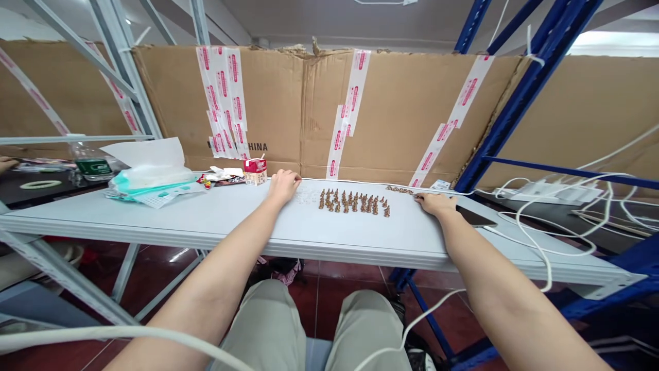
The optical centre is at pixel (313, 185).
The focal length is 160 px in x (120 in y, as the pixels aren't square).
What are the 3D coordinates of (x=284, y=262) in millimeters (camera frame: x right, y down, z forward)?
(-178, 626, 987)

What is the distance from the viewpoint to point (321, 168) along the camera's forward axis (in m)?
0.60

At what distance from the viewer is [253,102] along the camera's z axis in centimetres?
50.5

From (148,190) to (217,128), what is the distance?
33.3 centimetres

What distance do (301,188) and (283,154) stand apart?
7.78 inches

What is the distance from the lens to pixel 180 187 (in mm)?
405

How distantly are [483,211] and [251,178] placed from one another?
0.66 meters

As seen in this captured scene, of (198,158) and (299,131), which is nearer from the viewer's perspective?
(299,131)

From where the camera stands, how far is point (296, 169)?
2.017ft

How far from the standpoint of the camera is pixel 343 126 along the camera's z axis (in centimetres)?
52.4

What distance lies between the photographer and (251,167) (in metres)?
0.49

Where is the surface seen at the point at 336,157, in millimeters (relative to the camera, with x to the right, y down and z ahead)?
(81, -132, 578)

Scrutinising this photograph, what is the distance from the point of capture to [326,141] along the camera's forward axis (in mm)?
551

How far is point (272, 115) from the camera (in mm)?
525

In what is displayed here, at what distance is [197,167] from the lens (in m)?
0.65

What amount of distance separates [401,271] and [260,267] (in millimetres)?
823

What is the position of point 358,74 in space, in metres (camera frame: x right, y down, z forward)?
(0.123, -0.402, 0.444)

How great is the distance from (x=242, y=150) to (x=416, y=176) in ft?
2.16

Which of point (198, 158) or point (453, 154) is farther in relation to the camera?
point (198, 158)

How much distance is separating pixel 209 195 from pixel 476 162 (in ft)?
2.79
